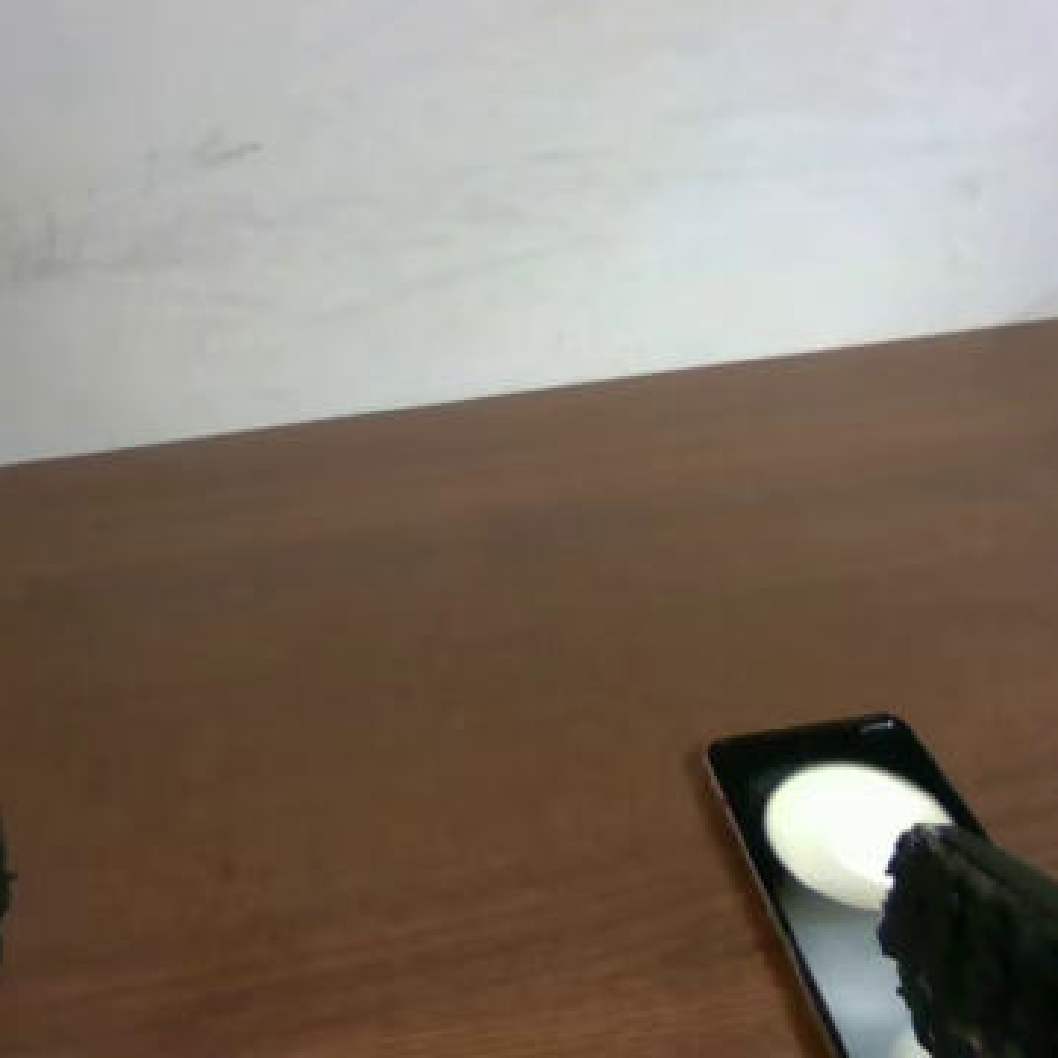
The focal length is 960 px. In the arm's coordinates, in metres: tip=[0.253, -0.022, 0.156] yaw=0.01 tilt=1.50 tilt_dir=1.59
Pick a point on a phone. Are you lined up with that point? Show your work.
Phone: at (833, 783)
Spot straight below the gripper: below the image
Gap right in the image ~ 0.100 m
Gap up in the image ~ 0.159 m
Image right, in the arm's axes = (cos(yaw), sin(yaw)) = (cos(0.01), sin(0.01)) = (1.000, 0.010)
Image up, in the arm's axes = (-sin(yaw), cos(yaw)) = (-0.010, 1.000)
Move = gap right * image right + gap up * image up = 0.100 * (1.000, 0.010) + 0.159 * (-0.010, 1.000) = (0.098, 0.160) m
Target = tip + move = (0.253, -0.022) + (0.098, 0.160) = (0.351, 0.138) m
Length of the move = sqrt(0.098**2 + 0.160**2) = 0.188 m
Lined up (within 0.02 m)? 0.188 >= 0.02, so no
